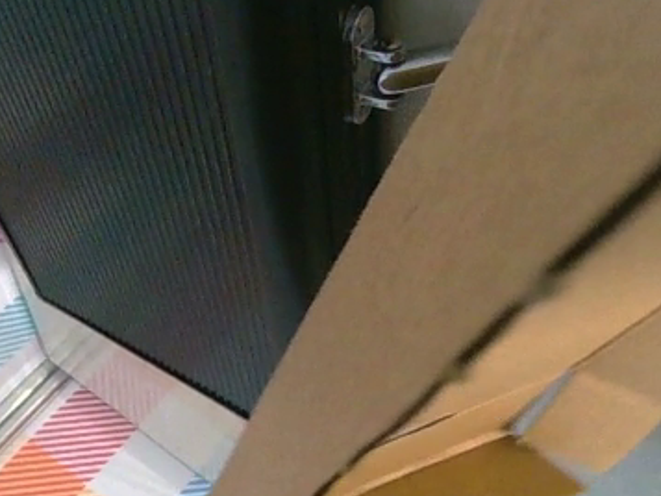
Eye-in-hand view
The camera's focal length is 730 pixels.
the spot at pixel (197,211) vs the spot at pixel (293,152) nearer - The spot at pixel (293,152)
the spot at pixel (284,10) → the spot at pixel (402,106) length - 7.3 centimeters
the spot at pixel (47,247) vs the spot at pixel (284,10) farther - The spot at pixel (47,247)
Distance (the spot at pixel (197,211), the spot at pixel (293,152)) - 5.1 centimeters
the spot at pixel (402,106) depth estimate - 24.1 centimeters
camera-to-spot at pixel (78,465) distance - 77.1 centimeters
